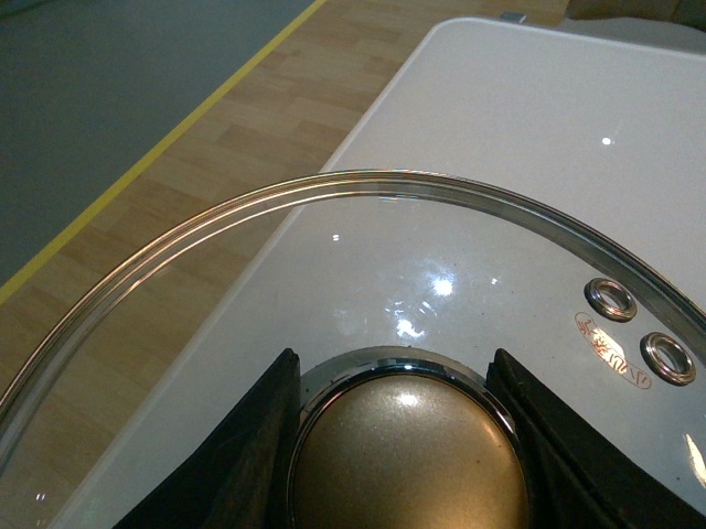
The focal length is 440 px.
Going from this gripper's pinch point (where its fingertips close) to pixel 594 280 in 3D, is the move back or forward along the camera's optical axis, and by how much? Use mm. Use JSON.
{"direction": "forward", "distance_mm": 55}

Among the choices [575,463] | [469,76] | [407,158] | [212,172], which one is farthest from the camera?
[212,172]

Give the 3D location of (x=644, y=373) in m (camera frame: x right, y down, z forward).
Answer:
(0.096, 0.033, 0.143)

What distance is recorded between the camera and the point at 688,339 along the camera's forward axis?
0.139m

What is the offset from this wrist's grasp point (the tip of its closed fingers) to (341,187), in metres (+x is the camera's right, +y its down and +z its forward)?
(-0.013, -0.054, 0.074)

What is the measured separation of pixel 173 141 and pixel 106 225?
0.443m

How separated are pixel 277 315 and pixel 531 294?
0.689ft

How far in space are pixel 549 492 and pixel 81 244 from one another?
5.184ft

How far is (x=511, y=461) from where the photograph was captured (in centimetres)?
7.8

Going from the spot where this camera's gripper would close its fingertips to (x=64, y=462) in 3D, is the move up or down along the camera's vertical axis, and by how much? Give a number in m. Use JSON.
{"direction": "down", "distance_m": 0.087}

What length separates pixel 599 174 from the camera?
0.394 meters

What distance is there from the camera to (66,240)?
140.1cm

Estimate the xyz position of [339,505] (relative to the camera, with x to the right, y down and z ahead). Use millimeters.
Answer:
(-2, 39, 73)

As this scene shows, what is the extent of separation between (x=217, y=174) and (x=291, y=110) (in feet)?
1.386

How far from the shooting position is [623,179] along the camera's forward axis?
0.389 meters

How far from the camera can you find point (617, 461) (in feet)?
0.220

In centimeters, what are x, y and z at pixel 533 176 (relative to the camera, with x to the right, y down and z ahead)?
(16.4, -8.5, 39.7)

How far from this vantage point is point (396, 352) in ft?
0.287

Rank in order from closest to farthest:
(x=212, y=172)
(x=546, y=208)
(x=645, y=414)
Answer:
(x=645, y=414) < (x=546, y=208) < (x=212, y=172)

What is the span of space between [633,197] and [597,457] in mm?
381

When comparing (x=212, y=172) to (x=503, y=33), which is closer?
(x=503, y=33)

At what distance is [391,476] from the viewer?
7.5cm

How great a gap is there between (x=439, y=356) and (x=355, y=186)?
10.1 cm

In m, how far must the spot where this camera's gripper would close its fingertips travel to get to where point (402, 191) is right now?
0.093

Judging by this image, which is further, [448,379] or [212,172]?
[212,172]

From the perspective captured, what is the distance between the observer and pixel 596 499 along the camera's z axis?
0.062 meters

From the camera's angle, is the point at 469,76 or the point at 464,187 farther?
the point at 469,76
